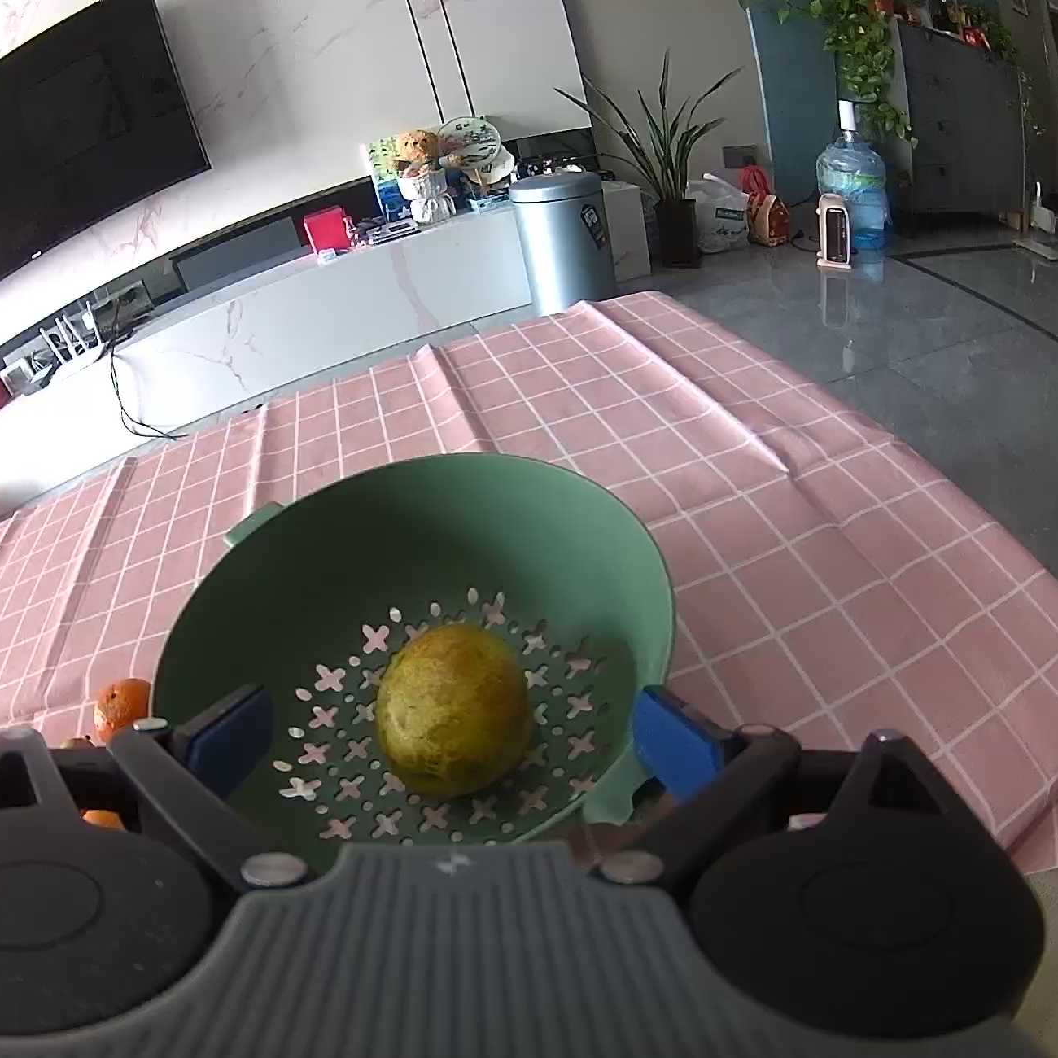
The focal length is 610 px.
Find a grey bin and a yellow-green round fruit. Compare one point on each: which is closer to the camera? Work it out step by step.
Grey bin: at (561, 207), depth ≈ 135.3 cm
Yellow-green round fruit: at (452, 696), depth ≈ 20.7 cm
Compare the depths: 20.7 < 135.3
Answer: yellow-green round fruit
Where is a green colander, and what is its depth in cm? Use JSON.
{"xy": [520, 548], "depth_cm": 28.6}
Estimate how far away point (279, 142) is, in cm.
148.7
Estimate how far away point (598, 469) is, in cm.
38.3
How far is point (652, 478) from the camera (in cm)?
36.2
